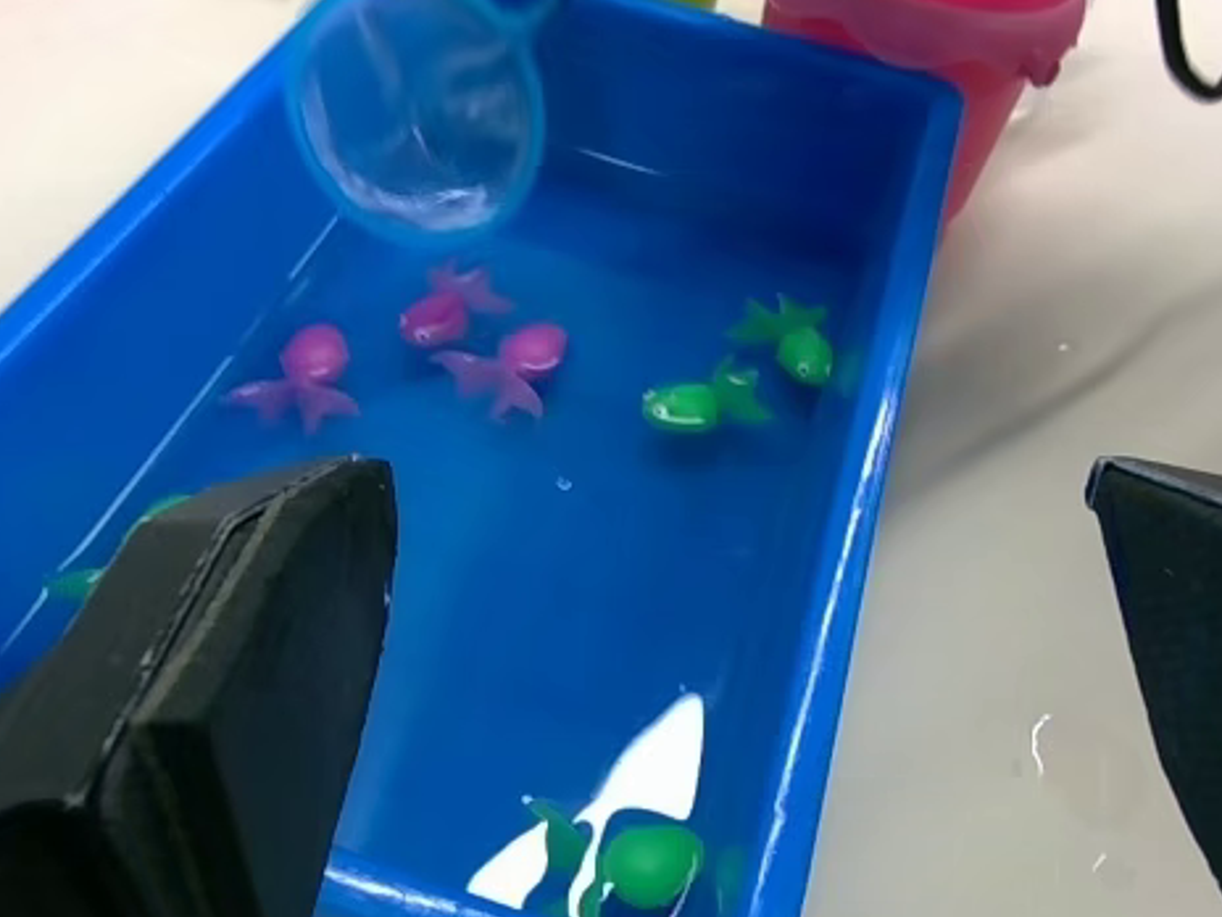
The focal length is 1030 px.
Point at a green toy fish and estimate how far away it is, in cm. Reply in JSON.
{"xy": [61, 583], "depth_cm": 24.1}
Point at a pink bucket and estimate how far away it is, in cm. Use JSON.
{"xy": [904, 3], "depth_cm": 30.8}
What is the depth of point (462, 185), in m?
0.281
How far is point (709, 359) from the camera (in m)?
0.315
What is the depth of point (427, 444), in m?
0.281
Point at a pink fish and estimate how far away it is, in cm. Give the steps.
Location: (314, 359)
Edges: (271, 423), (350, 353)
Size in the image = √((350 - 271)² + (423 - 353)²) = 106 px
True size ≈ 2.9 cm
Depth = focal length · true size / size in the image = 1030 · 2.9 / 106 = 28.2 cm
